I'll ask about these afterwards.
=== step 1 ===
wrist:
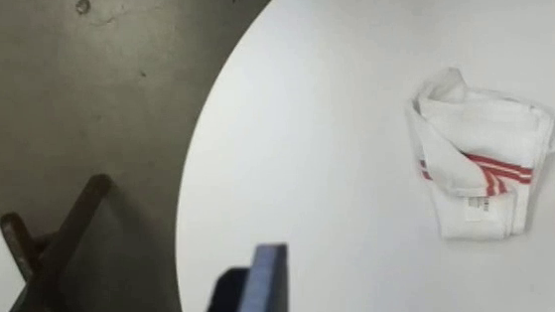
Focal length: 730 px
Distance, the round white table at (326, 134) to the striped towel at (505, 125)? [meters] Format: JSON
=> {"result_m": 0.21}
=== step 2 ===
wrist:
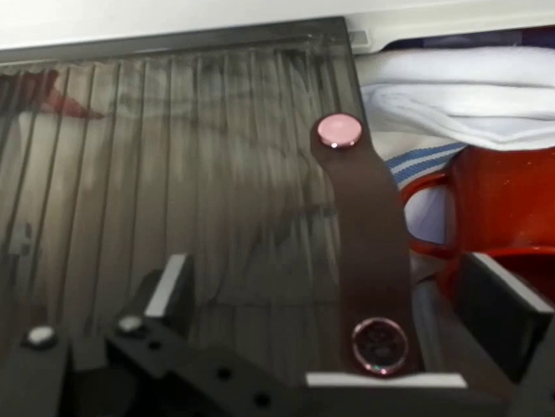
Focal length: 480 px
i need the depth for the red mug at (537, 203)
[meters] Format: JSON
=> {"result_m": 0.25}
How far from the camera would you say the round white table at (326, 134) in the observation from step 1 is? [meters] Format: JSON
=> {"result_m": 0.88}
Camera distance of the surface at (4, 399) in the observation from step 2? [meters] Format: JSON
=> {"result_m": 0.09}
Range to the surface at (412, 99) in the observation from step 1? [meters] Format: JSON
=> {"result_m": 0.86}
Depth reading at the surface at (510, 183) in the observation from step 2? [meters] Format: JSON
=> {"result_m": 0.26}
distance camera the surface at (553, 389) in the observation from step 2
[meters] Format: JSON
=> {"result_m": 0.09}
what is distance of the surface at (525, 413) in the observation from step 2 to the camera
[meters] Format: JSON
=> {"result_m": 0.08}
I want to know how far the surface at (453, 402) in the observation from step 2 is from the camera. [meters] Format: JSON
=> {"result_m": 0.09}
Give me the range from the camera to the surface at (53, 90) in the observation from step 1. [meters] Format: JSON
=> {"result_m": 1.71}
